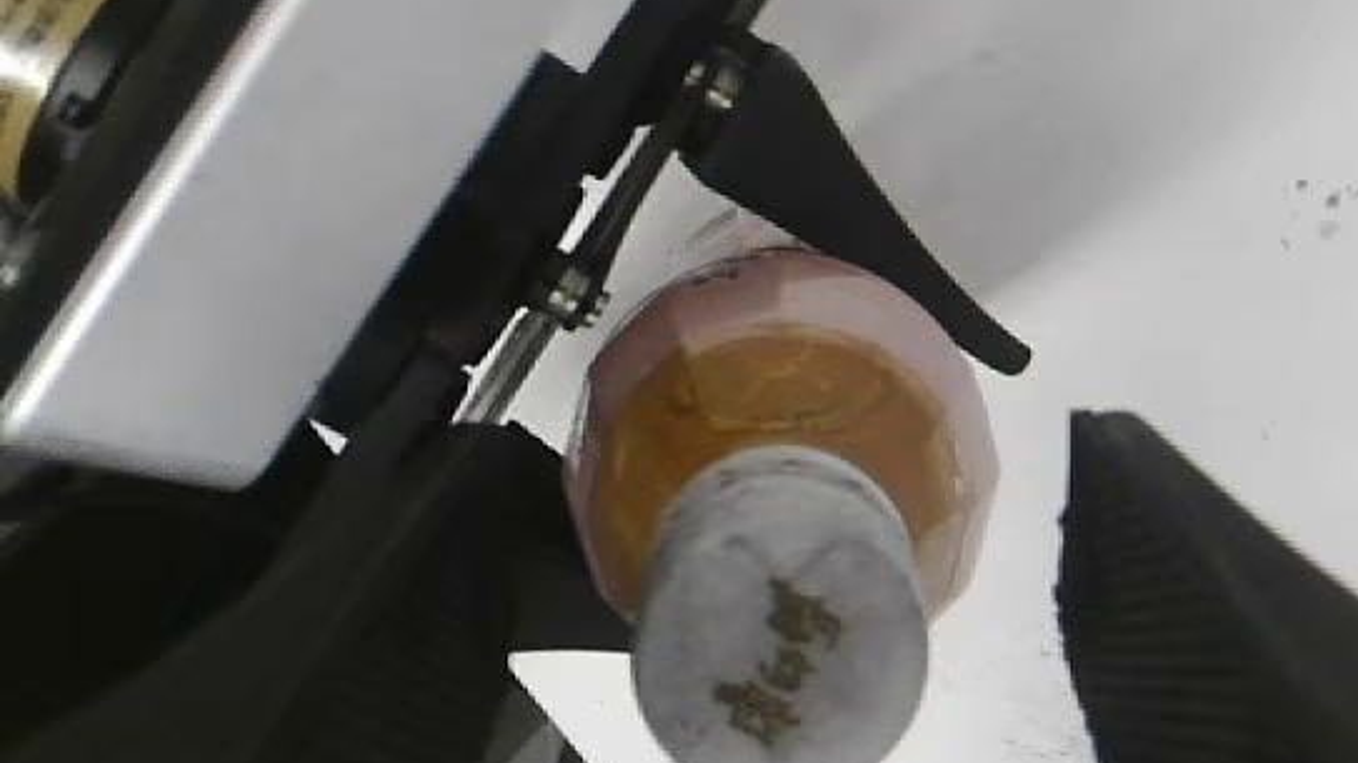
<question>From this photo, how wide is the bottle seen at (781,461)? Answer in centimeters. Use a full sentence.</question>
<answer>The physical width of the bottle seen at (781,461) comes out to 5.5 cm.</answer>
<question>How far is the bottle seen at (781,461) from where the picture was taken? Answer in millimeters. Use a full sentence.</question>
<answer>The camera sees the bottle seen at (781,461) at a depth of 128 mm.</answer>
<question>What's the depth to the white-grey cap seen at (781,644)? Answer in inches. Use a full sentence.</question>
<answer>From the lens, the white-grey cap seen at (781,644) is about 4.6 in away.</answer>
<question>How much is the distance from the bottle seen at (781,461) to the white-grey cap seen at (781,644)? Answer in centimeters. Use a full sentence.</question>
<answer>Measured in 3D, the distance from the bottle seen at (781,461) to the white-grey cap seen at (781,644) is 1.9 cm.</answer>
